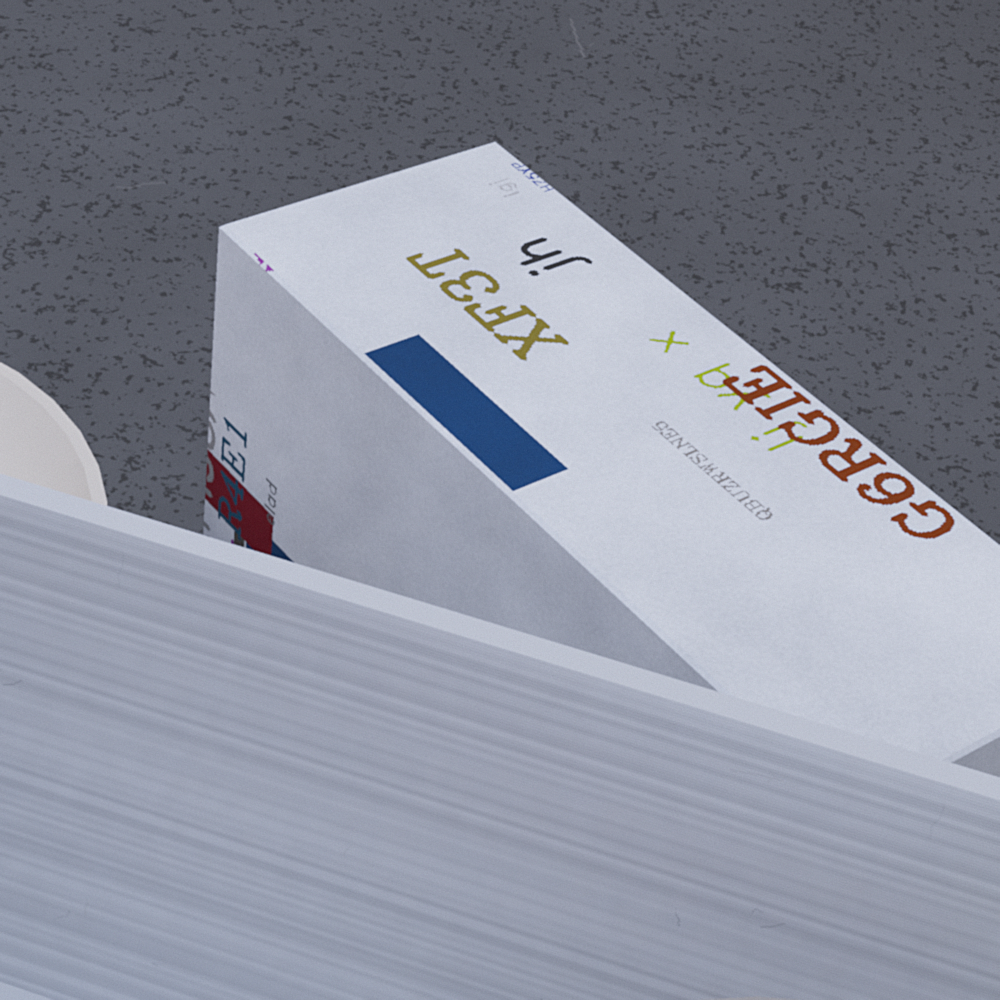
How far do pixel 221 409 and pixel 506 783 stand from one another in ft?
0.466

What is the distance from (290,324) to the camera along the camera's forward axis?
0.461 m

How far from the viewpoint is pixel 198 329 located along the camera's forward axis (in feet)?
2.020

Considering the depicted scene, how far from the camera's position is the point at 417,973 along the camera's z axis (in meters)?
0.414

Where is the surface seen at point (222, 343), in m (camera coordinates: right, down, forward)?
(-0.054, -0.031, 0.485)

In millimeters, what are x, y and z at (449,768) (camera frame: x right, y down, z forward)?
(-8, 42, 382)

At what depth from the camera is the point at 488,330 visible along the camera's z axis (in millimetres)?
454

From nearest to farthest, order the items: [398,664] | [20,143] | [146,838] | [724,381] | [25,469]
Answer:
[398,664] < [146,838] < [724,381] < [25,469] < [20,143]

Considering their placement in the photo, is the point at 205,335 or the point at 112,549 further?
the point at 205,335

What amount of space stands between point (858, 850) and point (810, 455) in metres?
0.093

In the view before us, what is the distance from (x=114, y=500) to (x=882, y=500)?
0.204 meters

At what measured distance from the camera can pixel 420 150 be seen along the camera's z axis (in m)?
0.692

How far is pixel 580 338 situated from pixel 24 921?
145 millimetres

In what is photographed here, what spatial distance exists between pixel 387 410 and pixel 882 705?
0.108 meters

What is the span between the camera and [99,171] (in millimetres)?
665

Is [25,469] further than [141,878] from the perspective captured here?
Yes

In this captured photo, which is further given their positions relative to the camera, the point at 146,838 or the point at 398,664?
the point at 146,838

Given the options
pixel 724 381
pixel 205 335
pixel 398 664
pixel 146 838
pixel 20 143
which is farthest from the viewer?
pixel 20 143

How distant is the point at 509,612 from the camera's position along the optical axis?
431mm

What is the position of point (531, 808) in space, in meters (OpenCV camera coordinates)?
(0.005, 0.048, 0.382)

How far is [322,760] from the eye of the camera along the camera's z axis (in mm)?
390

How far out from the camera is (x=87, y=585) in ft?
1.256

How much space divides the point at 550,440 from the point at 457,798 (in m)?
0.075
